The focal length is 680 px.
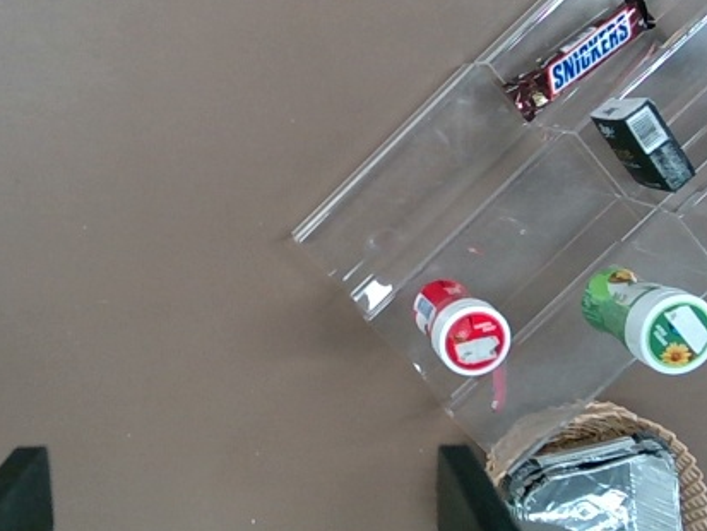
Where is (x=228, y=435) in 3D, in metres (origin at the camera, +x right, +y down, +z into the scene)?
(-0.118, 0.161, 0.646)

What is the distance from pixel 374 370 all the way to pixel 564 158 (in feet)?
0.85

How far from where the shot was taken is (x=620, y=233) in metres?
0.64

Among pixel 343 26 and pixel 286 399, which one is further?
pixel 286 399

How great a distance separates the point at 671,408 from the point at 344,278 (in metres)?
0.34

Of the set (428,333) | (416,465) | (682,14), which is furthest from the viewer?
(416,465)

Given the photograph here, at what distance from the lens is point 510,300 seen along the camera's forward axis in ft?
2.12

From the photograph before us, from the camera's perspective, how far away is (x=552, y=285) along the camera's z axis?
649 millimetres

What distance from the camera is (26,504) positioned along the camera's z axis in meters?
0.12

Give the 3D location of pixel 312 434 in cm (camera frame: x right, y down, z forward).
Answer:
(-4.0, 15.9, 65.5)

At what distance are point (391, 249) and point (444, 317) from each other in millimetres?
173

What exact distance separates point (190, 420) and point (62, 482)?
0.499 ft

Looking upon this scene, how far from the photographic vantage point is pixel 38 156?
57.0 cm

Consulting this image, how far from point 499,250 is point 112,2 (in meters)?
0.41

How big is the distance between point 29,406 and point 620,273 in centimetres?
52.0

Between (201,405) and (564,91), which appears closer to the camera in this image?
(564,91)

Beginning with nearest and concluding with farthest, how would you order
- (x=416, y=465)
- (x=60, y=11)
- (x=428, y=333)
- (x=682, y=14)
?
(x=428, y=333) < (x=60, y=11) < (x=682, y=14) < (x=416, y=465)

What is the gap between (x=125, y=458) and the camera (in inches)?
25.21

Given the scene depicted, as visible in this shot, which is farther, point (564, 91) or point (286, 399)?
point (286, 399)

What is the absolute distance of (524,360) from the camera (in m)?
0.65

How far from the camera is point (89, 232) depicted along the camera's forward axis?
58.9 centimetres

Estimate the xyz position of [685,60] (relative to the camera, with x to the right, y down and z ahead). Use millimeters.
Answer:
(286, -178, 610)

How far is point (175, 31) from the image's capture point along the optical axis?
22.06 inches
